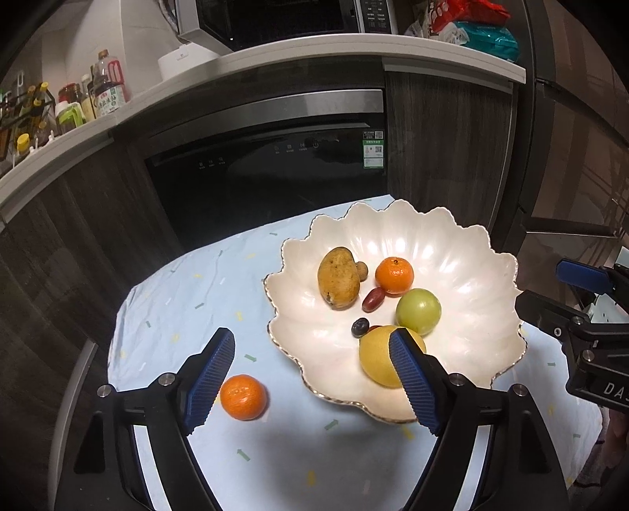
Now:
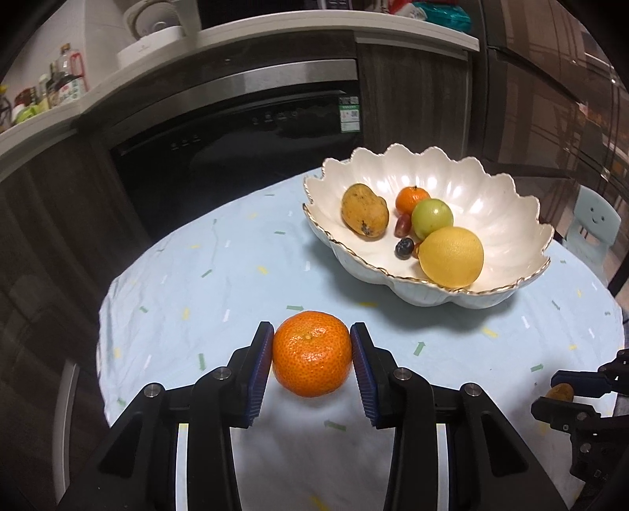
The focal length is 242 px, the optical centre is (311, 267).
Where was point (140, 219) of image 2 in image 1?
[172, 222]
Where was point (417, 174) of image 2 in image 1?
[416, 238]
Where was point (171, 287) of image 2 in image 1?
[171, 311]
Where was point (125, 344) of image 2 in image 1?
[130, 348]
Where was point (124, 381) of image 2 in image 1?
[123, 376]
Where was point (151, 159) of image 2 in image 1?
[181, 173]
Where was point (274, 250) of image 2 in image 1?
[254, 298]
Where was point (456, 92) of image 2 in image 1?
[496, 130]
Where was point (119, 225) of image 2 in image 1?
[152, 226]
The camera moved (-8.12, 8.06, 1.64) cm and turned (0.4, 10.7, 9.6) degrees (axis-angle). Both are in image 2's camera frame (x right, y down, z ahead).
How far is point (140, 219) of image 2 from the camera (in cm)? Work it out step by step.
In image 1: (172, 222)
Lens distortion: too large to triangulate
Depth ≈ 51.2 cm
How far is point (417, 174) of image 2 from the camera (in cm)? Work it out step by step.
In image 1: (416, 238)
Lens distortion: too large to triangulate
Depth ≈ 32.0 cm
